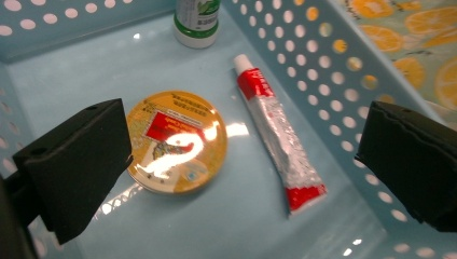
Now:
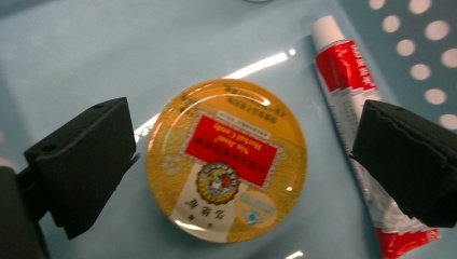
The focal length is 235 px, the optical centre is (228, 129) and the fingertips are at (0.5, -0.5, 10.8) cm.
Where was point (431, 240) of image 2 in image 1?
[321, 193]
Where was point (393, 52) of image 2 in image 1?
[286, 74]
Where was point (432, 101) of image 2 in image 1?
[312, 103]
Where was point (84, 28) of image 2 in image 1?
[78, 66]
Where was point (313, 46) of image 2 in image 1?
[235, 73]
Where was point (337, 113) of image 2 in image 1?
[254, 113]
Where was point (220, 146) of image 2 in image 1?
[169, 131]
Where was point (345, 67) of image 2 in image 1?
[253, 83]
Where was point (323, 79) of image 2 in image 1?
[243, 92]
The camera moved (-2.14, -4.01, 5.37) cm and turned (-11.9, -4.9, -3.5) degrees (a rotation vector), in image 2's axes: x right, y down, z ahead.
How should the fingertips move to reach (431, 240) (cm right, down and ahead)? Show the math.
Match in image 1: (321, 193)
Lens distortion: small
Without the rotation = (321, 193) rotated by (11.9, 4.9, 3.5) degrees = (339, 150)
Shift in x = 339 − 431 = -92 px
Pixels from centre = 339 − 228 = 111 px
Depth = (focal length × move right − pixels from centre × move ahead) / shift = (235 × (-2.14) − 111 × 5.37) / (-92) = (-502.9 − 596.07) / (-92) = -1098.97 / (-92) = 11.9 cm
Right of the camera = (x − centre x) × depth / focal length = (431 − 228) × 11.9 / 235 = 10.3 cm
Down from the camera = (y − centre y) × depth / focal length = (240 − 129) × 11.9 / 235 = 5.6 cm
Offset = (right, down, depth) − fingertips = (10.3, 5.6, 11.9) − (0.5, -0.5, 10.8) = (9.8, 6.1, 1.1) cm
Between the fingers? no
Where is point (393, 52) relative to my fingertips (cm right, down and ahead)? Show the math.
Match in image 1: (286, 74)
Lens distortion: small
Without the rotation = (286, 74) rotated by (11.9, 4.9, 3.5) degrees = (318, 22)
Shift in x = 318 − 393 = -75 px
Pixels from centre = 318 − 228 = 90 px
Depth = (focal length × move right − pixels from centre × move ahead) / shift = (235 × (-2.14) − 90 × 5.37) / (-75) = (-502.9 − 483.3) / (-75) = -986.2 / (-75) = 13.1 cm
Right of the camera = (x − centre x) × depth / focal length = (393 − 228) × 13.1 / 235 = 9.2 cm
Down from the camera = (y − centre y) × depth / focal length = (52 − 129) × 13.1 / 235 = -4.3 cm
Offset = (right, down, depth) − fingertips = (9.2, -4.3, 13.1) − (0.5, -0.5, 10.8) = (8.7, -3.8, 2.3) cm
Between the fingers? no
